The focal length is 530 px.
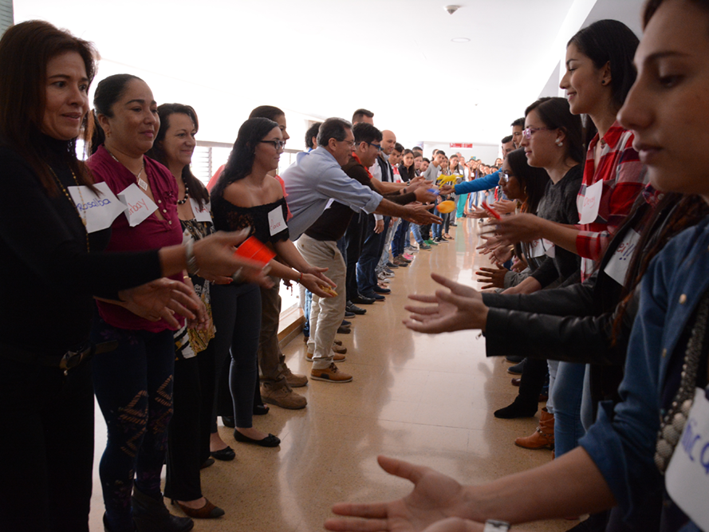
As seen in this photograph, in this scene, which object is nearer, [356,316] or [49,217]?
[49,217]

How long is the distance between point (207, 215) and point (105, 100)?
0.67 m

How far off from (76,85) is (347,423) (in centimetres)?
235

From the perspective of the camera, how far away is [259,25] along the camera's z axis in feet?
20.4

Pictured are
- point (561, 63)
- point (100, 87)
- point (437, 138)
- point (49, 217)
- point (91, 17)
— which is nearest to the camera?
point (49, 217)

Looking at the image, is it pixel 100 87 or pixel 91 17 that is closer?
pixel 100 87

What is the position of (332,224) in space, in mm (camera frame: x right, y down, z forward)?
(-165, -303, 3859)

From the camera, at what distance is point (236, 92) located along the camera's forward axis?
962 cm

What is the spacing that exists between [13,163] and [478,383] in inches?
132

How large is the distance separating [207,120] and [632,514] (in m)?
9.09

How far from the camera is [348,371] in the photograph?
400 cm

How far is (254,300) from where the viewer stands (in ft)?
8.78

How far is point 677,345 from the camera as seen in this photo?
29.8 inches

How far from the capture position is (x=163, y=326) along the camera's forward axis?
5.88 feet

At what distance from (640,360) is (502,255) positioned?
1.79 meters

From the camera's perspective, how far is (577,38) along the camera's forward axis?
6.31 ft

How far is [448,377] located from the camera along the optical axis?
3964mm

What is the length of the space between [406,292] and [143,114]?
5.17 m

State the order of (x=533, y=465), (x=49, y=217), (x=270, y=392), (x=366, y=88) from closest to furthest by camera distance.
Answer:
1. (x=49, y=217)
2. (x=533, y=465)
3. (x=270, y=392)
4. (x=366, y=88)

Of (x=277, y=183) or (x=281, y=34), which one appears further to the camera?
(x=281, y=34)

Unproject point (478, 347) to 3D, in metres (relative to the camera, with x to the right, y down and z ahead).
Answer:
(1.10, 0.72, 4.71)

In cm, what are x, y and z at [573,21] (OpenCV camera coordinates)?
(222, -248, 538)

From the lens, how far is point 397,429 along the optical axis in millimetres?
3103
